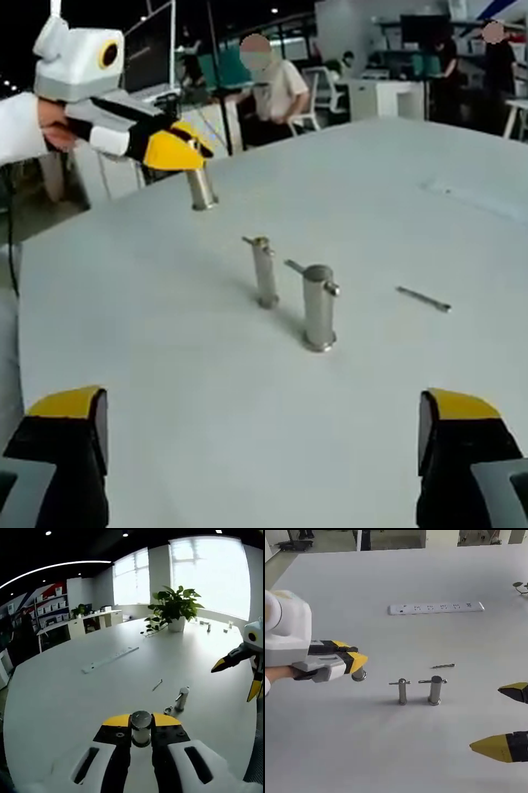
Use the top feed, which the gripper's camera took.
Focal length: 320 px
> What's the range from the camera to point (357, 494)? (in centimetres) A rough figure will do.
~14 cm
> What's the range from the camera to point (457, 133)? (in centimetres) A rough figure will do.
~77 cm
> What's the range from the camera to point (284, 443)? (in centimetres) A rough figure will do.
~17 cm
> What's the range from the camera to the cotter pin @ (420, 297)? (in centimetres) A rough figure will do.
~26 cm
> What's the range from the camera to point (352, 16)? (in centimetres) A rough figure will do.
~414 cm
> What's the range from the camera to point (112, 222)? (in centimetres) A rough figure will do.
~49 cm
